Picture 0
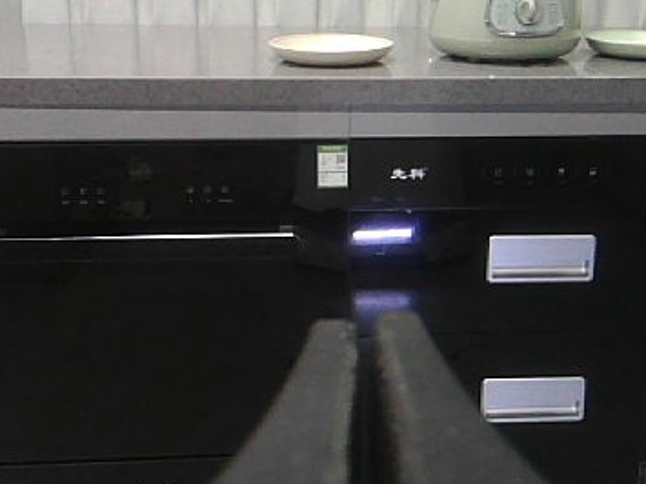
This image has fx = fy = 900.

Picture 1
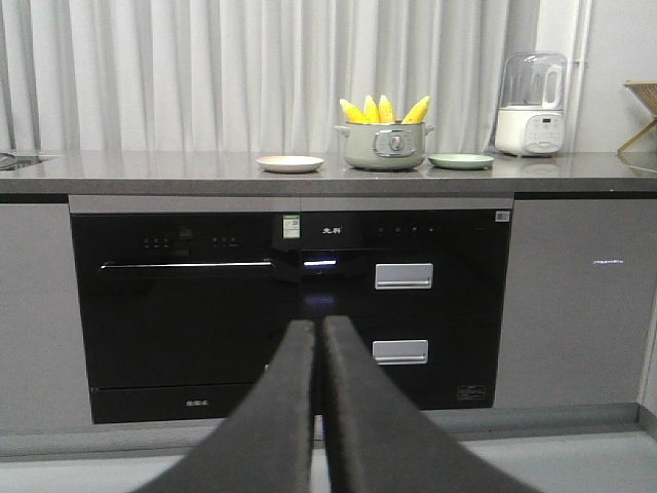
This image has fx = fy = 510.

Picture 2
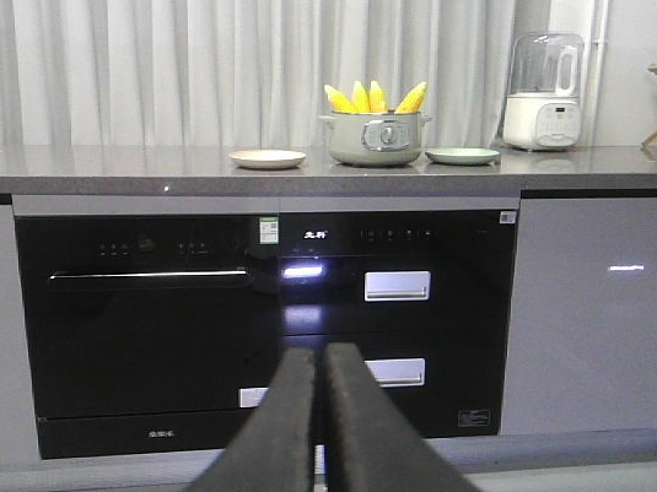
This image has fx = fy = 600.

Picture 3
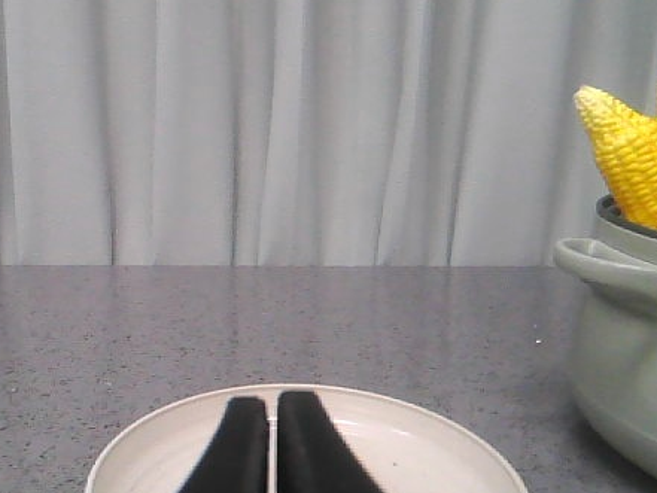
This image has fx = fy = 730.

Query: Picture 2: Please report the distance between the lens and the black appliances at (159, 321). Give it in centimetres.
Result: 144 centimeters
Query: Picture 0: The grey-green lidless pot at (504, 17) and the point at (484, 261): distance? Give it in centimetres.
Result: 37 centimeters
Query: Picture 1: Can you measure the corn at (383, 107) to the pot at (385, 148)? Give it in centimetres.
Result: 24 centimeters
